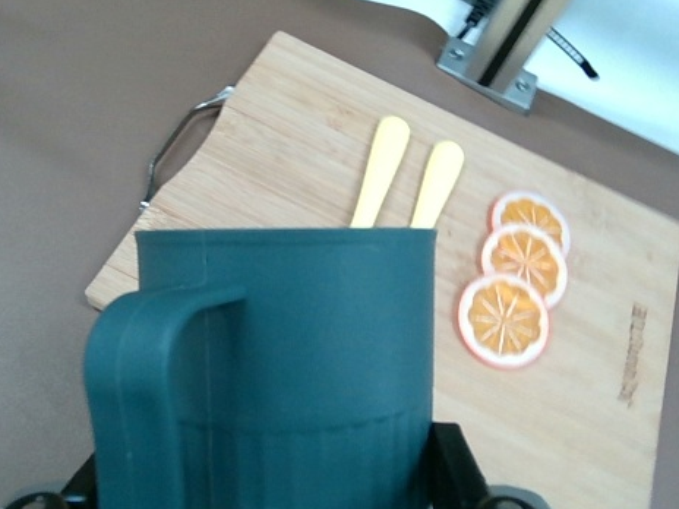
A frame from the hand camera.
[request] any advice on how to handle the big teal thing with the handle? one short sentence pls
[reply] keep it upright and hold it firmly by its sides or handle.
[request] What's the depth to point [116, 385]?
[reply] The camera is 9.2 cm from point [116, 385].
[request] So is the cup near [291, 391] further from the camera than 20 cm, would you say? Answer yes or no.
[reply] No.
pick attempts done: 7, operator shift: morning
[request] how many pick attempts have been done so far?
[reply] 7 pick attempts
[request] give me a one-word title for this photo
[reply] kitchenware
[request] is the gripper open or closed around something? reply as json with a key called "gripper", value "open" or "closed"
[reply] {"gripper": "closed"}
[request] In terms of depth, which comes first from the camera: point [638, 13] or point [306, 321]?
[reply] The closer one is point [306, 321].
